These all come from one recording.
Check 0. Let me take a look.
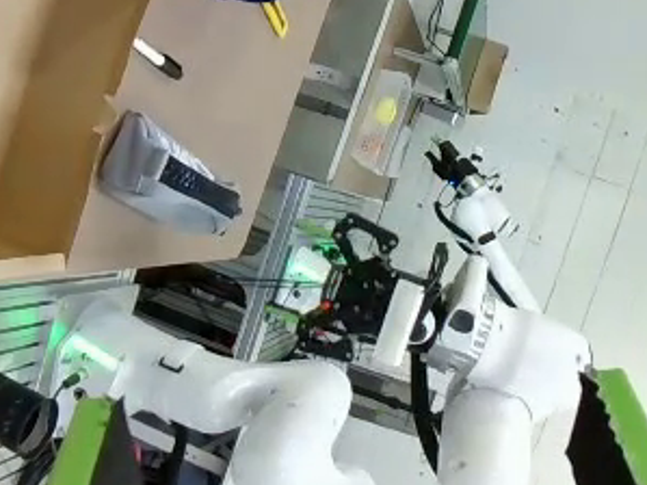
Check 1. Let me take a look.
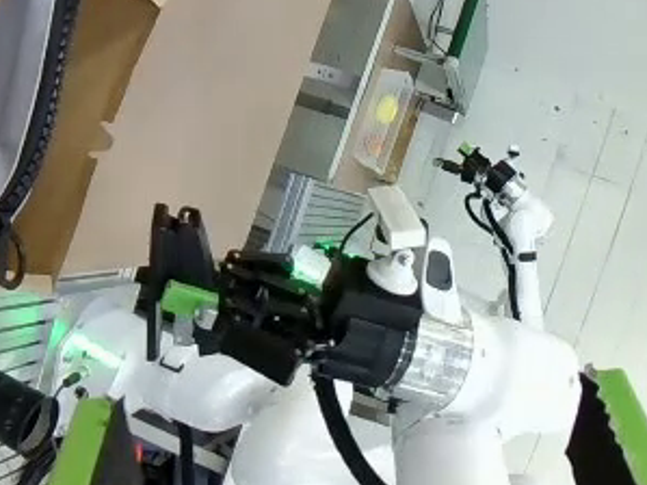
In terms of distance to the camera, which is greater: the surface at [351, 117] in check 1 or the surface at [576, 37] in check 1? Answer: surface at [576, 37] in check 1
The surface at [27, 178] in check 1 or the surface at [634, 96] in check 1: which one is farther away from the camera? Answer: surface at [634, 96] in check 1
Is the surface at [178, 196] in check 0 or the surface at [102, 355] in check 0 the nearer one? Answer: surface at [178, 196] in check 0
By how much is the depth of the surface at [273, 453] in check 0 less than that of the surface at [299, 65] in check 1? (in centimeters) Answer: 21.9
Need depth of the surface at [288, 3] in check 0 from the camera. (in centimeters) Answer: 103.3
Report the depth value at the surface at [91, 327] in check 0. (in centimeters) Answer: 107.6
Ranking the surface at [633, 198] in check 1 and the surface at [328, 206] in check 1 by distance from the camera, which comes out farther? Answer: surface at [633, 198] in check 1
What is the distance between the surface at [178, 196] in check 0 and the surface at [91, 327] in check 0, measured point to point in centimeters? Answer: 41.9
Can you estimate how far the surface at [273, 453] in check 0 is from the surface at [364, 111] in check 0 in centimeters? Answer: 123.6
